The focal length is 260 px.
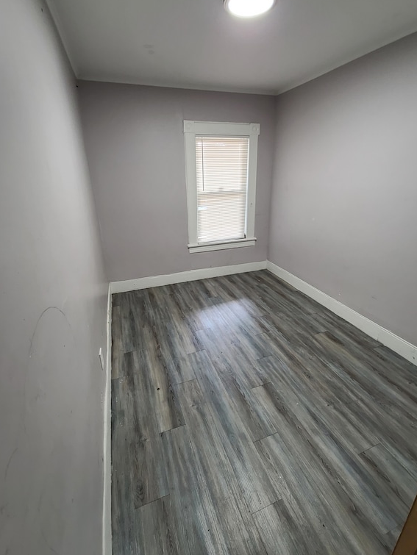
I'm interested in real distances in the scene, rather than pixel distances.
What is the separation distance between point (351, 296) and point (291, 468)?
174 cm

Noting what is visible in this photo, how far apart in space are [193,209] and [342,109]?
1.87 meters

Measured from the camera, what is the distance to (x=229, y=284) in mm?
3544

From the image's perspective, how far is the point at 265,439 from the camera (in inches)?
61.8

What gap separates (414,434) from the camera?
156 cm

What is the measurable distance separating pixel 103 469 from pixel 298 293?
8.59 ft

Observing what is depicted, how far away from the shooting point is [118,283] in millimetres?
3332

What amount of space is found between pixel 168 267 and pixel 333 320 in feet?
6.86

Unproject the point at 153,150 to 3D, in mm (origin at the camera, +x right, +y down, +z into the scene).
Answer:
(-623, -1454, 2930)

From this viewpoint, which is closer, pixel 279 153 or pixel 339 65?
pixel 339 65

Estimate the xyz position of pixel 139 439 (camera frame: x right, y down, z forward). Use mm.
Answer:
(-409, 963, 1616)

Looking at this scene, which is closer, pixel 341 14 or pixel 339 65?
pixel 341 14

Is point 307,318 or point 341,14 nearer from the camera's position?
point 341,14

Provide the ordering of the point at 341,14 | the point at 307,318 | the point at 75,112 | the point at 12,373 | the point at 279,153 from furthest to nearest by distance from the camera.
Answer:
the point at 279,153 > the point at 307,318 > the point at 75,112 > the point at 341,14 > the point at 12,373

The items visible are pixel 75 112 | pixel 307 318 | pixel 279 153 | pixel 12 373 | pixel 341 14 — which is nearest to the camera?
pixel 12 373

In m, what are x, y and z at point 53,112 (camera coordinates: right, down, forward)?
(-0.75, -0.80, 1.26)

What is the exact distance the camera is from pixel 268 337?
246 cm

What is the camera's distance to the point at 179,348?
7.74 feet

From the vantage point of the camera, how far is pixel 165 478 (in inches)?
55.4

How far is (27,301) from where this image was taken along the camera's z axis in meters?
0.65

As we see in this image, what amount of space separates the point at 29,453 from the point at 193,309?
241 cm

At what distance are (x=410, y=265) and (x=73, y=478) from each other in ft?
7.93

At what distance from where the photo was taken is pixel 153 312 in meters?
2.92
